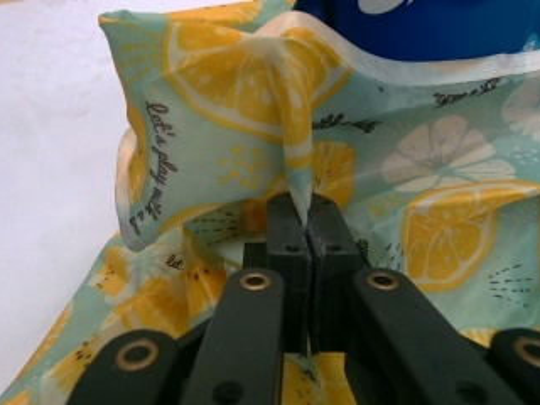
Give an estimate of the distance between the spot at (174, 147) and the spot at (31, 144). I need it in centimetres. Around 19.2 cm
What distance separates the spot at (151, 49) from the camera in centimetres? Around 9.1 cm
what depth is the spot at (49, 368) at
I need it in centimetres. Around 12.8 cm
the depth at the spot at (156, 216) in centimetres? Around 10.9 cm
